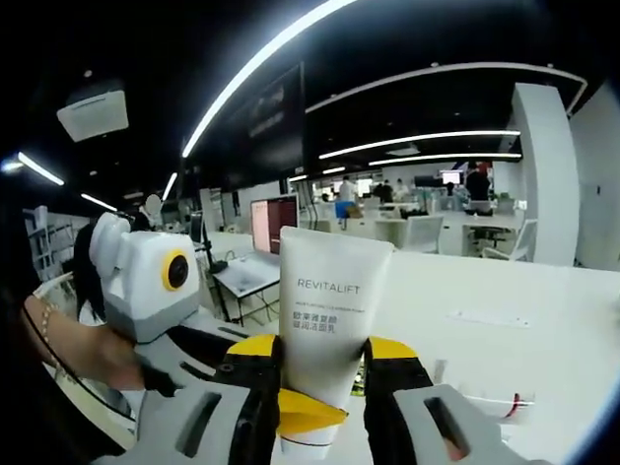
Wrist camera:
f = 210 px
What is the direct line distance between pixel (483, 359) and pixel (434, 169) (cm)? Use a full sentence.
Between pixel (483, 359) and pixel (434, 169), the distance is 552.9 centimetres.
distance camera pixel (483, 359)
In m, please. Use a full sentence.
Pixel (483, 359) sits 0.267 metres from the camera.
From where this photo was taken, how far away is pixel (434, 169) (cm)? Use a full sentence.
The camera sees pixel (434, 169) at a depth of 457.9 centimetres.
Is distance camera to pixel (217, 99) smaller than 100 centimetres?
no
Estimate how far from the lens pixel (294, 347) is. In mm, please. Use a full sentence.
The camera is separated from pixel (294, 347) by 97 millimetres.
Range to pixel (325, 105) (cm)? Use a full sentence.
Pixel (325, 105) is at a depth of 312.8 centimetres.
